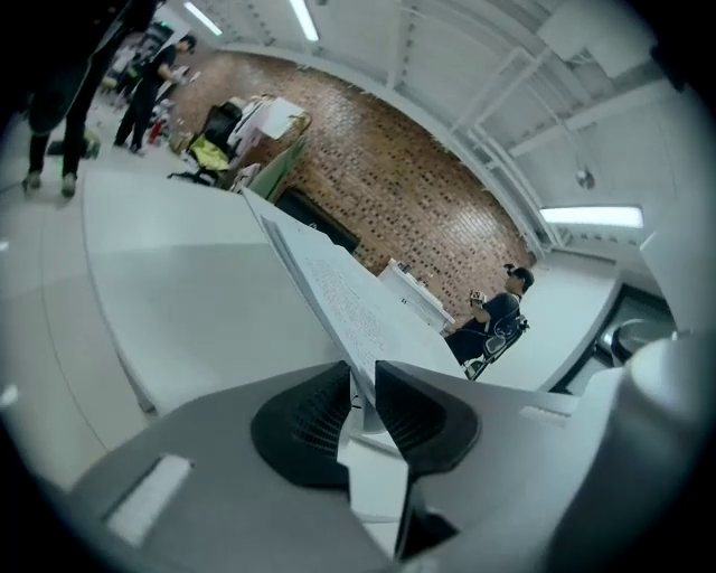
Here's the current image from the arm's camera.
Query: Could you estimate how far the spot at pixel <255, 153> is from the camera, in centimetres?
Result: The spot at pixel <255, 153> has a depth from the camera of 188 cm.
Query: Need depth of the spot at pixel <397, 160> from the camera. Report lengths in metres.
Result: From where the picture was taken, the spot at pixel <397, 160> is about 1.83 m away.
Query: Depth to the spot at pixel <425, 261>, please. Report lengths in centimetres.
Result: Relative to the camera, the spot at pixel <425, 261> sits at a depth of 214 cm.
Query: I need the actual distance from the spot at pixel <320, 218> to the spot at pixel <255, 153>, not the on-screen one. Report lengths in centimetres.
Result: Between the spot at pixel <320, 218> and the spot at pixel <255, 153>, the distance is 269 cm.
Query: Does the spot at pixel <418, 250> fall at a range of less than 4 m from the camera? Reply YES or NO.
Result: YES
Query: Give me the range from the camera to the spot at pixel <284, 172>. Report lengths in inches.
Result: The camera sees the spot at pixel <284, 172> at a depth of 66 in.
